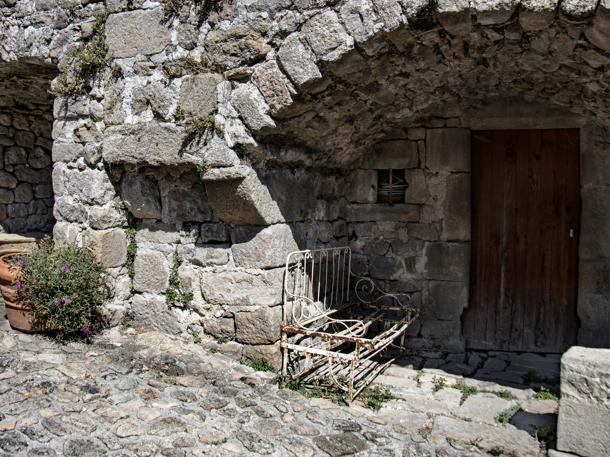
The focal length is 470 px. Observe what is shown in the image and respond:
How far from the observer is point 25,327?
3.36 meters

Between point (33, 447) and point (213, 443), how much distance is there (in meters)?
0.85

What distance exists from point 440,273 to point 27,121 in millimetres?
5019

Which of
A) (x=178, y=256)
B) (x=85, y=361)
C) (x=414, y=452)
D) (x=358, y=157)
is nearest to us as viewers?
(x=414, y=452)

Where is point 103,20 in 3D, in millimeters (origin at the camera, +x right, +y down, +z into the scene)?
(-1561, -1609, 3647)

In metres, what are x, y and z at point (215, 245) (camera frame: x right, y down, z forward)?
(-0.68, 0.13, 3.60)

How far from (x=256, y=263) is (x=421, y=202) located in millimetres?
1740

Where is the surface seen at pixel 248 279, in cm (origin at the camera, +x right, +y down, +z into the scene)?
(-41, 38, 345)

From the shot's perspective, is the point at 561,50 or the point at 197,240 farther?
the point at 197,240

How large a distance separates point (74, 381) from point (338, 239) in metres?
2.48

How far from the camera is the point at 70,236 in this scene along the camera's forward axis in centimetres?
377

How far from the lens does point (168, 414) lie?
105 inches

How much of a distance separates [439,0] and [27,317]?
11.2ft

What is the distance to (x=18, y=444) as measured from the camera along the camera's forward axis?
222 cm

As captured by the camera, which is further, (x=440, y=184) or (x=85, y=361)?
(x=440, y=184)

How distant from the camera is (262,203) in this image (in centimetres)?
334

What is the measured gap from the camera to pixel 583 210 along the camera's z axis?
399 cm

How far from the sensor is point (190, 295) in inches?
144

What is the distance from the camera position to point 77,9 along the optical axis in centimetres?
371

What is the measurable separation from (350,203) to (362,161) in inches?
16.8

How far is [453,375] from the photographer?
3.73 metres

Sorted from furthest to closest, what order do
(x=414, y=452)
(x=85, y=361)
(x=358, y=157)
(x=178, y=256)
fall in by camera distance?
(x=358, y=157), (x=178, y=256), (x=85, y=361), (x=414, y=452)

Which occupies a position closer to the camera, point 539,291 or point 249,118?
point 249,118
